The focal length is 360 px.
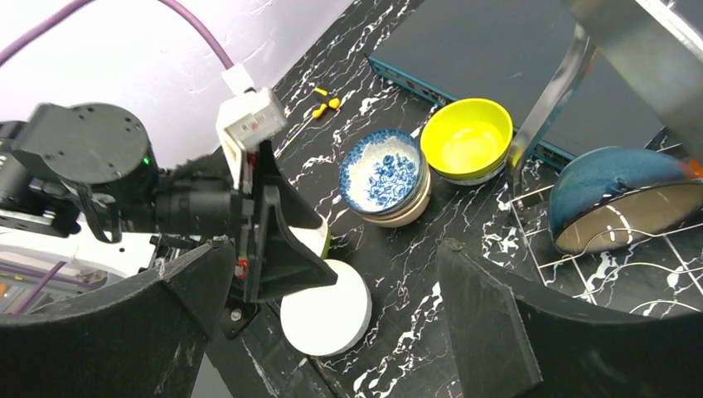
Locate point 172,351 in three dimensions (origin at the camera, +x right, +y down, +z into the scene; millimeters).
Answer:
(-48, 40, 96)

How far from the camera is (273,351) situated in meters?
0.518

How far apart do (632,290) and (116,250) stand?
0.609 m

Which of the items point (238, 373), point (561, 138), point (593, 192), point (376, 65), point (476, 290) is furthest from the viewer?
point (376, 65)

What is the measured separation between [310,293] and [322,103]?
39.7 cm

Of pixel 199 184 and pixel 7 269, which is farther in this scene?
pixel 7 269

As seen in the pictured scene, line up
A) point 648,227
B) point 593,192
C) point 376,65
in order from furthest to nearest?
1. point 376,65
2. point 648,227
3. point 593,192

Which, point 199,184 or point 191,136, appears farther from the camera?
point 191,136

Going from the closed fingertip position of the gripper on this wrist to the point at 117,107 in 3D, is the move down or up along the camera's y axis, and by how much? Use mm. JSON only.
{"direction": "up", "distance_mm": 79}

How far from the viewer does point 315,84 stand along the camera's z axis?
748mm

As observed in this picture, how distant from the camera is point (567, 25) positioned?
501mm

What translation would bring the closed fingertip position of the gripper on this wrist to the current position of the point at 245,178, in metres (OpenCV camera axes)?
(-0.076, -0.037, 0.134)

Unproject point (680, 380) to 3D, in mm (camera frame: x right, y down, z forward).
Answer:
(41, 22, 44)

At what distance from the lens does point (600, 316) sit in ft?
0.219

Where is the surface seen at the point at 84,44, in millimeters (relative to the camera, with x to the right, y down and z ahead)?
(-421, -249, 559)

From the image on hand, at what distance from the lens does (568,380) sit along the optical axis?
61 mm

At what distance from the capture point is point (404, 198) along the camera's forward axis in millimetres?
430

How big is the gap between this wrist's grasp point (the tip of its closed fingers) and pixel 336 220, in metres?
0.423

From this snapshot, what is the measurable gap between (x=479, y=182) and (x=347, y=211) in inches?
8.21

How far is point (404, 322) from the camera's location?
45.6 centimetres

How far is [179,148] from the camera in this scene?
0.742 meters

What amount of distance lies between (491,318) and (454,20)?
2.047 feet

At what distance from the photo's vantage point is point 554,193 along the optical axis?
0.338 meters

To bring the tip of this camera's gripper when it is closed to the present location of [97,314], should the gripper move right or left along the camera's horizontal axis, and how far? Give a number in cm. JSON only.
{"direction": "left", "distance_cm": 4.2}

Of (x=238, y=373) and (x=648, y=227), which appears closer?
(x=648, y=227)

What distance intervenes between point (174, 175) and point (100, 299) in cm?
23.1

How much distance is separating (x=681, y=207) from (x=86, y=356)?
430 millimetres
